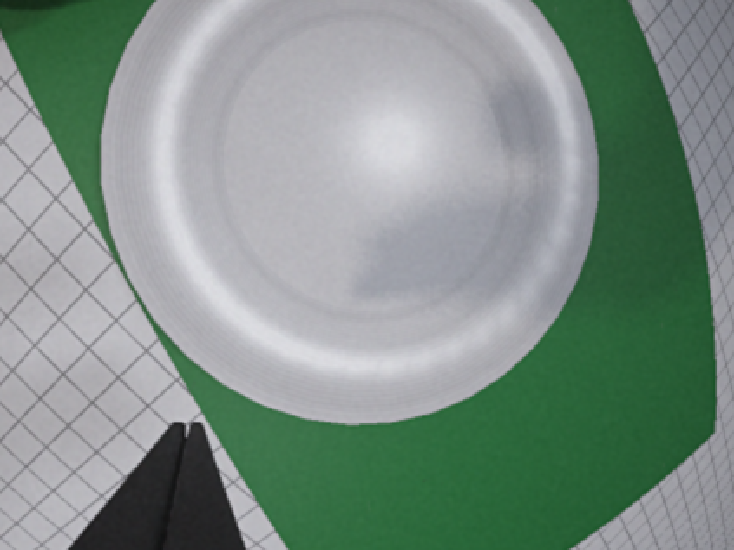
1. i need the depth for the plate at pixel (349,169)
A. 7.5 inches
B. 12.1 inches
A
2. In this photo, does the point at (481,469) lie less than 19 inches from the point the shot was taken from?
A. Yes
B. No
A
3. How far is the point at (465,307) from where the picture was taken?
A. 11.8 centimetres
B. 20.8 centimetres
B
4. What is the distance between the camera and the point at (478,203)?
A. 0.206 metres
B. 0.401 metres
A
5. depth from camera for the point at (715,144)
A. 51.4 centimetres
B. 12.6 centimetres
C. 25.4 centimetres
C
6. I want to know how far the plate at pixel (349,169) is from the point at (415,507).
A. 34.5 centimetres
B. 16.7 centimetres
B
